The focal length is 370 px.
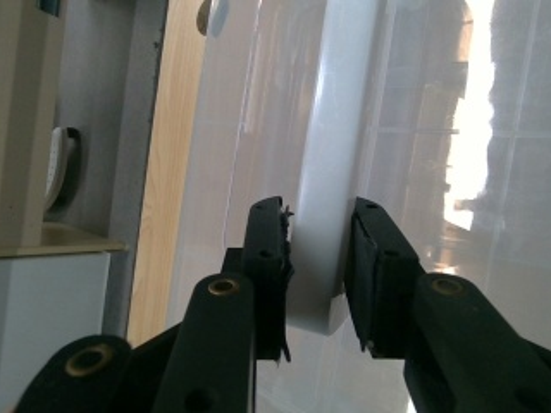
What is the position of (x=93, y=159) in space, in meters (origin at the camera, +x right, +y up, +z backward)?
(-0.819, 0.213, -1.667)

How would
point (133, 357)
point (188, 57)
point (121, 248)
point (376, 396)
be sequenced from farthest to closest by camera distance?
point (121, 248), point (188, 57), point (376, 396), point (133, 357)

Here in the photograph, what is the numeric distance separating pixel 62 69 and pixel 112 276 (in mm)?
1144

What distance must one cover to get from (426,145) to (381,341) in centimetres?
23.8

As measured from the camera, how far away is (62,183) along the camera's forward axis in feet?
5.90

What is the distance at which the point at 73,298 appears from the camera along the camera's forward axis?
1354 mm

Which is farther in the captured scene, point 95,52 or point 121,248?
point 95,52

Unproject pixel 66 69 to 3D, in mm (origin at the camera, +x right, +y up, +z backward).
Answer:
(-1056, 691, -1857)

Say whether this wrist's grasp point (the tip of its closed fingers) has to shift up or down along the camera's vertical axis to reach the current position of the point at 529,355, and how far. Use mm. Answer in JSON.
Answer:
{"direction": "down", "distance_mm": 16}

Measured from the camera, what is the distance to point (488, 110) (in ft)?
0.86

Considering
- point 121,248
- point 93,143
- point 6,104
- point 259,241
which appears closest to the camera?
point 259,241

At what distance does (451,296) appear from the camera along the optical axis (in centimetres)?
7.1

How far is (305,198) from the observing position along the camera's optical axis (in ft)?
0.32

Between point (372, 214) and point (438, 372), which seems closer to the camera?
point (438, 372)

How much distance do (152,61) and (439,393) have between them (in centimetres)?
160.1

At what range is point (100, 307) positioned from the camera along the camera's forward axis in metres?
1.45

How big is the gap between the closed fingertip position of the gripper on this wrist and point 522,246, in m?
0.21

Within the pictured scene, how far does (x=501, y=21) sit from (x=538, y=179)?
115 millimetres

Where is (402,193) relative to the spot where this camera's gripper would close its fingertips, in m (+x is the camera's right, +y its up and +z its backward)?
(0.090, 0.016, -0.184)

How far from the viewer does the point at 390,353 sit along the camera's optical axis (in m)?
0.08

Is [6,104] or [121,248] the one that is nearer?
[6,104]

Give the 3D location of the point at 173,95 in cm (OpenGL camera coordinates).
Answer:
(-12.8, 13.9, -46.4)

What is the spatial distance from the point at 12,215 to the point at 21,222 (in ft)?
0.12

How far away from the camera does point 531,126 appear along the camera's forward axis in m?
0.25

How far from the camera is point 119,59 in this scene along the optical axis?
5.193 ft

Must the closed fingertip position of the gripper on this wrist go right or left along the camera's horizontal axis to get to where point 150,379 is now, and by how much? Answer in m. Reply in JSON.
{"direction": "left", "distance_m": 0.032}

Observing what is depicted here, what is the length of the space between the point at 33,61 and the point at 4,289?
0.74 metres
